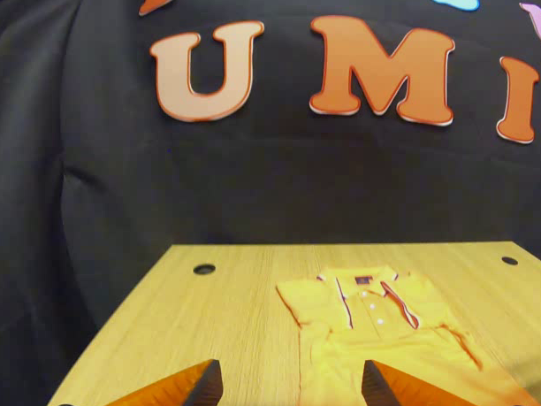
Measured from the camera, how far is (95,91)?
0.635 meters

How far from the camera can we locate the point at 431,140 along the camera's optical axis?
0.644 m

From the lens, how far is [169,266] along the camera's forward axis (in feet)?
2.290

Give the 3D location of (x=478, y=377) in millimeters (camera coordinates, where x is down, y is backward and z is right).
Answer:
(266, -242, 295)

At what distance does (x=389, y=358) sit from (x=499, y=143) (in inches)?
29.61

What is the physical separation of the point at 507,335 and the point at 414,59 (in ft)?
2.463

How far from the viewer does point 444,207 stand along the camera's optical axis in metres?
0.710

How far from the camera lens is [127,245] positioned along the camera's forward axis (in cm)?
77.7

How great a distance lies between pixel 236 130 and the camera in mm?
699

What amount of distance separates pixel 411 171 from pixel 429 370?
572mm

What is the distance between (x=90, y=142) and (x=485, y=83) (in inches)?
44.03

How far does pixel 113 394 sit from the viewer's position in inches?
10.64

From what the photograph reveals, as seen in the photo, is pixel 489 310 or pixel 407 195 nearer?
pixel 489 310

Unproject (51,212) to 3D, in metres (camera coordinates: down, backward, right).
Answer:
(0.000, -0.629, -0.623)

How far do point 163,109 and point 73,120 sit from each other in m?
0.301

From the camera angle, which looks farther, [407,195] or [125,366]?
[407,195]

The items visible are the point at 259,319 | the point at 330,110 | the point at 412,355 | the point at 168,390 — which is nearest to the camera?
the point at 168,390

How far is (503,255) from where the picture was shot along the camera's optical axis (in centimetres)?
63.4

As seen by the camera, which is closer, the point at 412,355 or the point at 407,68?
the point at 412,355

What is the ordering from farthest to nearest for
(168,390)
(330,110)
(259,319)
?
(330,110) → (259,319) → (168,390)

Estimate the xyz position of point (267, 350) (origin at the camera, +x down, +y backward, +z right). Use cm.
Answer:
(26.2, -38.9, -0.9)

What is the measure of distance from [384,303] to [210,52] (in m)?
0.776

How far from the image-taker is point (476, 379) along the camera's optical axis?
0.239m
